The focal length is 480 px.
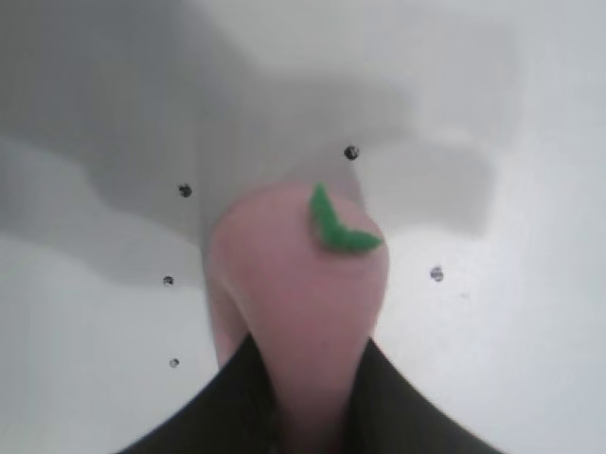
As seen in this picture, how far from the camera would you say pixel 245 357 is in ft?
0.300

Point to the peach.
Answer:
(300, 283)

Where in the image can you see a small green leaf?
(337, 227)
